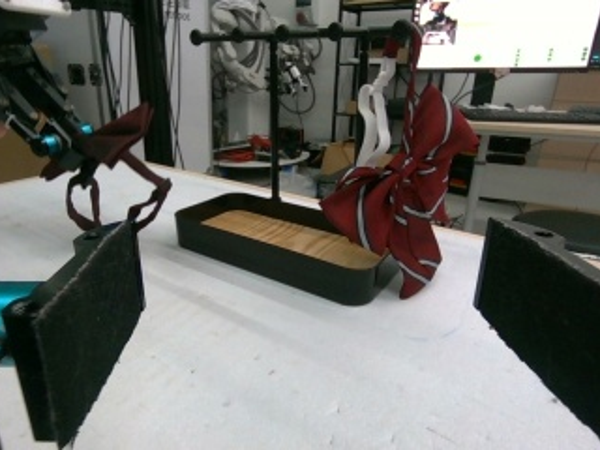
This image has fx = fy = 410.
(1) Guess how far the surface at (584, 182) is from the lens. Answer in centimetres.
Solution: About 166.4cm.
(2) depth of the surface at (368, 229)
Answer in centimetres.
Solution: About 28.7cm.
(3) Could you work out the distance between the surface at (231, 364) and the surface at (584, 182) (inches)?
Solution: About 72.5in.
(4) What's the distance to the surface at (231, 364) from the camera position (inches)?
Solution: About 9.2in.
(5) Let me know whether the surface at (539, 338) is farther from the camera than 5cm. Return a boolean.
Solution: True
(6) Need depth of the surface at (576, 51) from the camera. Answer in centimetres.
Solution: About 147.2cm.
